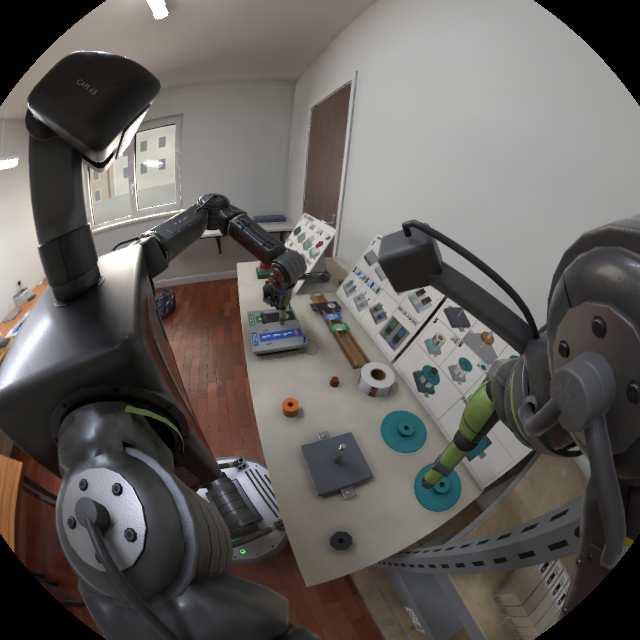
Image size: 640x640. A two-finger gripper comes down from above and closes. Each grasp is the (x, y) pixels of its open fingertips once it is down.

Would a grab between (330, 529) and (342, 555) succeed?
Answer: Yes

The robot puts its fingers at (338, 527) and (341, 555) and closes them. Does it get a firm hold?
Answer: Yes

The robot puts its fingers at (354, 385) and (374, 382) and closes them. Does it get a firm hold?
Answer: Yes

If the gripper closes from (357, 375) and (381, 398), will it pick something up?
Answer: Yes

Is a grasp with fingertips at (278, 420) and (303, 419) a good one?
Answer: No

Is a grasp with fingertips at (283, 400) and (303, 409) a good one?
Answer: Yes

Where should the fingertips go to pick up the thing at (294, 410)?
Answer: [[278, 409], [303, 409]]

